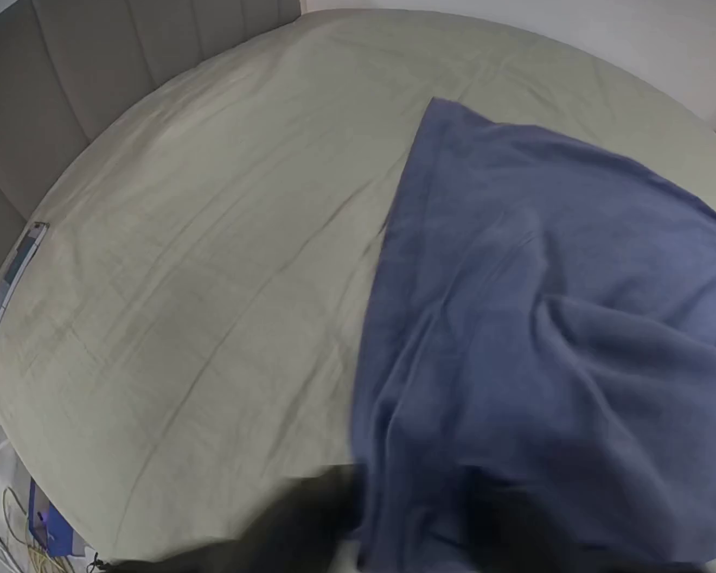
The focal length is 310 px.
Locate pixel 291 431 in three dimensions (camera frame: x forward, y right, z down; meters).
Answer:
(0.117, -0.029, 0.059)

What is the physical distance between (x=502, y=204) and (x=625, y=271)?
0.11 meters

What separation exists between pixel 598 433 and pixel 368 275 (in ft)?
0.50

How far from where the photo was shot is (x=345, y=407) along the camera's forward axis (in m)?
0.12

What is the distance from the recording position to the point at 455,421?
13.3cm

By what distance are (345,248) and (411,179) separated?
0.258 feet

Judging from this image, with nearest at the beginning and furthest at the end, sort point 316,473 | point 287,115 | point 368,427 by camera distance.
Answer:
point 316,473 → point 368,427 → point 287,115

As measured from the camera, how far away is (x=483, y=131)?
0.839 ft

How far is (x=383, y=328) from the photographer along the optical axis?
0.516 ft

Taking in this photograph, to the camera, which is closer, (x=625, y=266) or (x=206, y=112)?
(x=625, y=266)

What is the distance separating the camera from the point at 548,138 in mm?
244

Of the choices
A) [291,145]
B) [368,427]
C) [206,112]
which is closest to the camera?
[368,427]

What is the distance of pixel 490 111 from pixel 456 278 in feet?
0.64

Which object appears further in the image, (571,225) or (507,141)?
(507,141)

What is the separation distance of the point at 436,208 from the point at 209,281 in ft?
0.49

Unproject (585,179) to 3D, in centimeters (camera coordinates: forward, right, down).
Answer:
(22.1, 19.9, -10.8)

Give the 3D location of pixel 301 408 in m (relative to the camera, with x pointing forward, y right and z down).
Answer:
(0.122, -0.025, 0.050)

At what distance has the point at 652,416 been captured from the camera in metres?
0.11

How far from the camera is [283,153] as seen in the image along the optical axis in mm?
225

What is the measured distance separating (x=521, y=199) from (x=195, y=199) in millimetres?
241

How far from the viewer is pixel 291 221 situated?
0.18 m

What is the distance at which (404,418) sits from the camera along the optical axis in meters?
0.13

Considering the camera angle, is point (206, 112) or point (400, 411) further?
point (206, 112)
